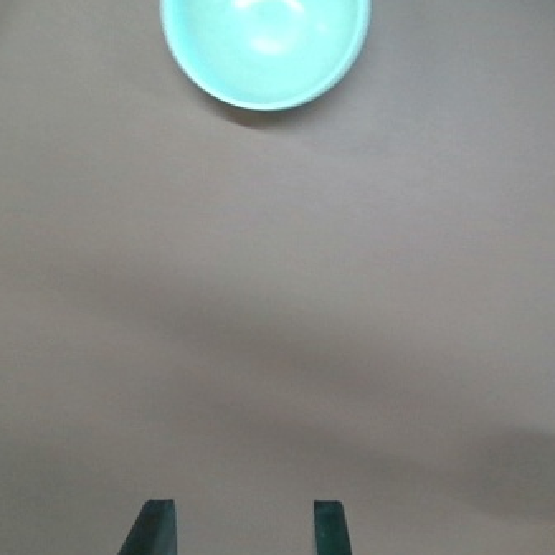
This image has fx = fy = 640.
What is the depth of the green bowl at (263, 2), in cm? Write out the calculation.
True size ≈ 13.9 cm
Edge pixels: (159, 4), (370, 4)
Apparent size = 370 − 159 = 211 px
Depth = focal length × true size ÷ apparent size = 640 × 13.9 ÷ 211 = 42.2 cm
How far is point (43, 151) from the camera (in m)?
0.490
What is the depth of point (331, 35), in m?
0.447
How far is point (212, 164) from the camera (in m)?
0.491
